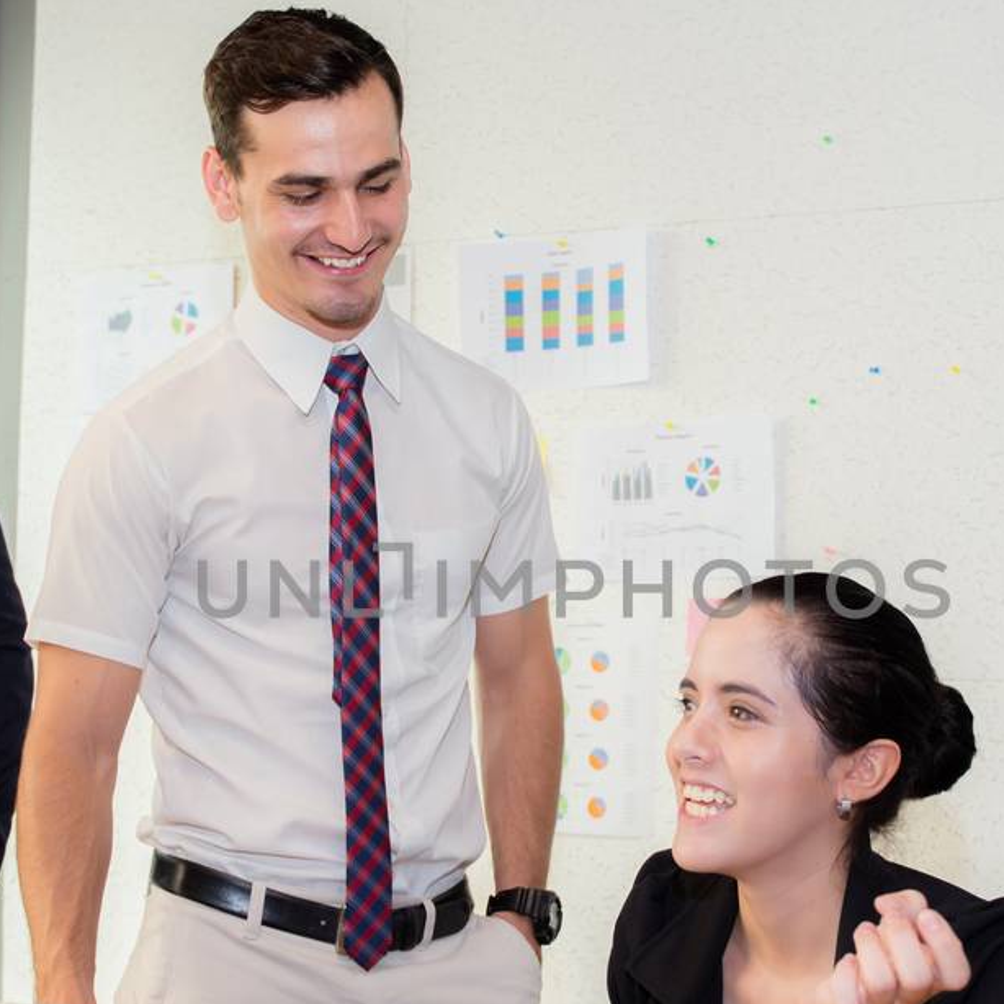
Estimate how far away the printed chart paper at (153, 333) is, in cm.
340.8
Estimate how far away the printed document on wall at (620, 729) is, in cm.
298.4
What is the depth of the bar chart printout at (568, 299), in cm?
304.5
